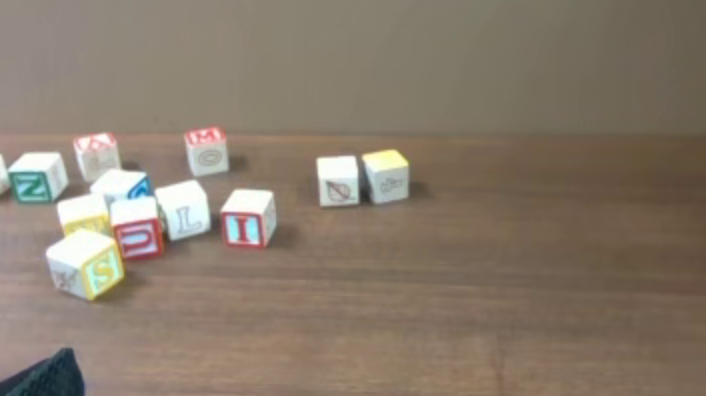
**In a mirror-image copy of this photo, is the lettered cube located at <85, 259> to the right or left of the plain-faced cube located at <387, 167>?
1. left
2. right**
2. right

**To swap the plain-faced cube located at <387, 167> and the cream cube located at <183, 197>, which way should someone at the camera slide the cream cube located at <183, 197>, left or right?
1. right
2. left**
1. right

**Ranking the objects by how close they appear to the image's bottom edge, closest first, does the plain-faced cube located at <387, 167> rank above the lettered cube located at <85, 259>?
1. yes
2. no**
2. no

